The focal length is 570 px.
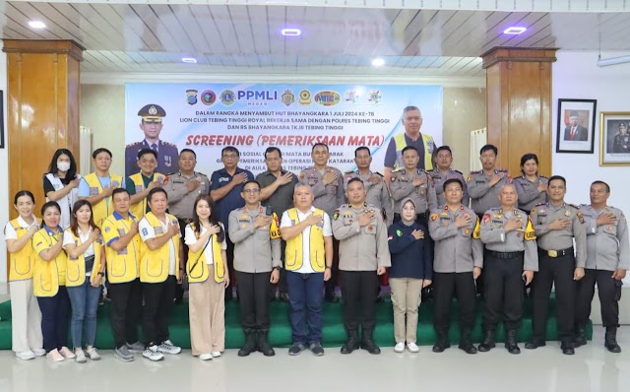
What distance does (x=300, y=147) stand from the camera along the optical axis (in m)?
7.47

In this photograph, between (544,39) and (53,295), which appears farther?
(544,39)

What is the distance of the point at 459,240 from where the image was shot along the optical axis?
4.69 m

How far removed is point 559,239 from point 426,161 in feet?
9.51

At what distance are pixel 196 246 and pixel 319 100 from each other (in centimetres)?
360

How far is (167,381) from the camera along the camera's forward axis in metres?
3.99

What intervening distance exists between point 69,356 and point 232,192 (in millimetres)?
1949

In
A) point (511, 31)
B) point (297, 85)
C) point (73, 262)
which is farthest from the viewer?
point (297, 85)

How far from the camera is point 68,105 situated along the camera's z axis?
582 centimetres

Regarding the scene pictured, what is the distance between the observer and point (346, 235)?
15.1 ft

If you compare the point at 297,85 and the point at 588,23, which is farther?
the point at 297,85

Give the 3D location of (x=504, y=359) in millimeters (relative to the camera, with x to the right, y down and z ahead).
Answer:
(1510, 1298, 4543)

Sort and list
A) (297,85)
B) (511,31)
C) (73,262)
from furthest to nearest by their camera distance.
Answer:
(297,85)
(511,31)
(73,262)

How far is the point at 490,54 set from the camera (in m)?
6.17

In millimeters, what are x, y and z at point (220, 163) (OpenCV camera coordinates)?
(-1232, -432, 7473)

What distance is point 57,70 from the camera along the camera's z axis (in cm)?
578

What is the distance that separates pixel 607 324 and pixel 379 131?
370 cm

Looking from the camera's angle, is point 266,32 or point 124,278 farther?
point 266,32

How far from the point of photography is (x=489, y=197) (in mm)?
5324

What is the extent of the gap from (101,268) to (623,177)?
212 inches

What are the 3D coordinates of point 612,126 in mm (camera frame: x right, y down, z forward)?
(3223, -751, 6172)

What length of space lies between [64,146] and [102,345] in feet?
7.17

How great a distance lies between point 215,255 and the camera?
4527mm
